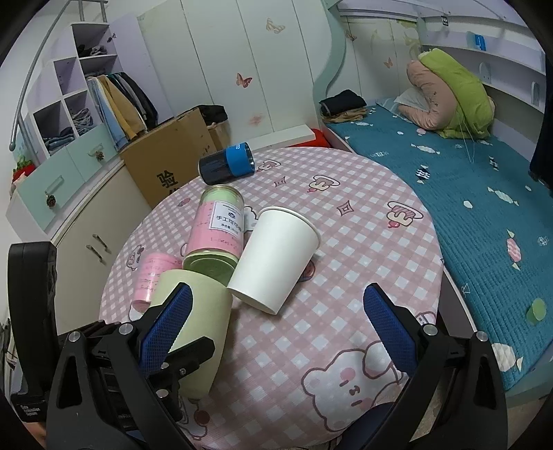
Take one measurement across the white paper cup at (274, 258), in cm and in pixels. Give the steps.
Real span ~ 5.8 cm
Edges: (246, 245), (302, 272)
Apparent span = sqrt((302 - 246)**2 + (272 - 245)**2) = 62 px
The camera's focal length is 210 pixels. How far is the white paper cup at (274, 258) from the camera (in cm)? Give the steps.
Depth = focal length * real span / apparent span = 210 * 5.8 / 62 = 19.6 cm
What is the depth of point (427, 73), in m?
0.828
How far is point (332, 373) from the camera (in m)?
0.142
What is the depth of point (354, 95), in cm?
124.2
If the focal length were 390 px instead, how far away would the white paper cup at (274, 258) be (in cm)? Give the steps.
Depth = focal length * real span / apparent span = 390 * 5.8 / 62 = 36.5 cm
